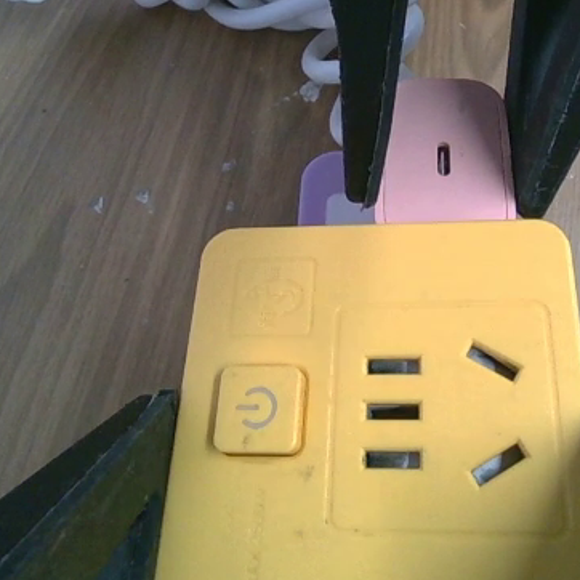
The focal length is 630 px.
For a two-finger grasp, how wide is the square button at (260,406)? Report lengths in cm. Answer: 1.2
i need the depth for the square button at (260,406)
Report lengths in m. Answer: 0.087
